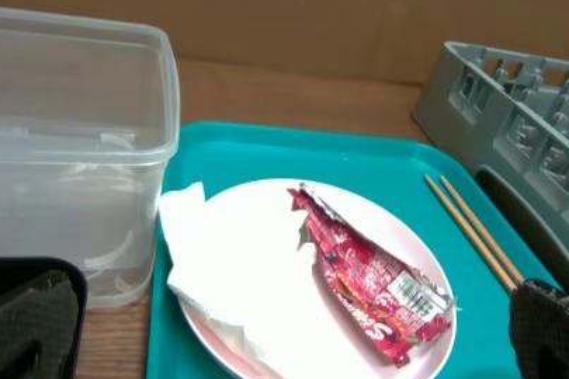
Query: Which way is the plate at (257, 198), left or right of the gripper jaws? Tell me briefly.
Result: Left, no doubt.
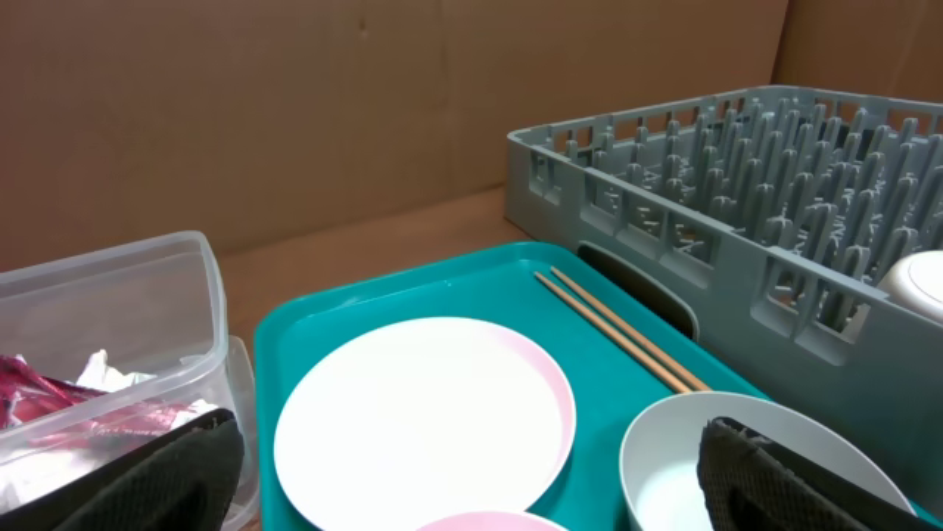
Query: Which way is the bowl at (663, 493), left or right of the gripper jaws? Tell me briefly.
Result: Right, no doubt.
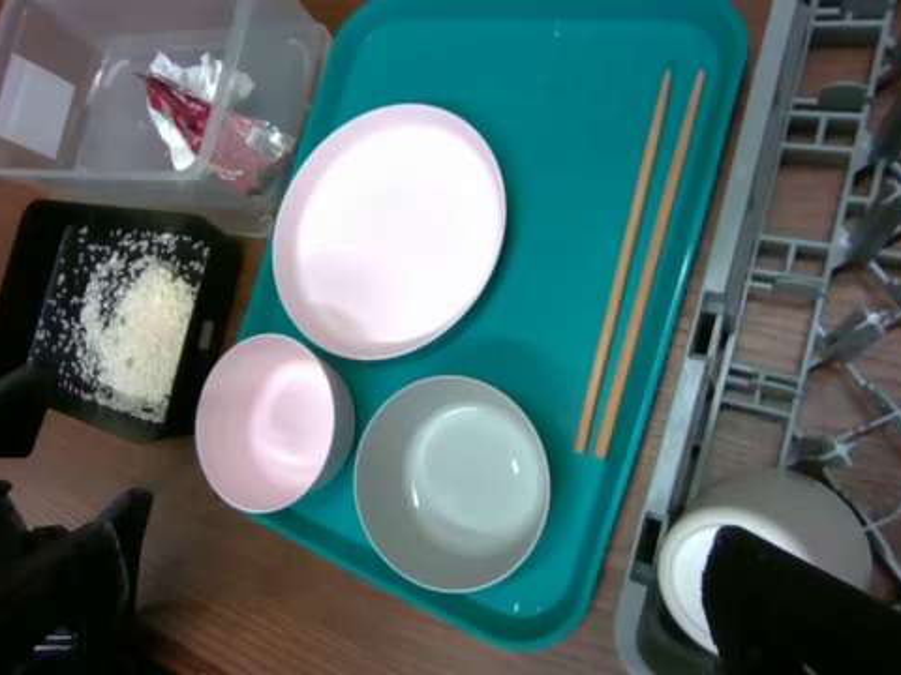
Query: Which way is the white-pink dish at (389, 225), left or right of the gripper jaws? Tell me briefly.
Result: Left, no doubt.
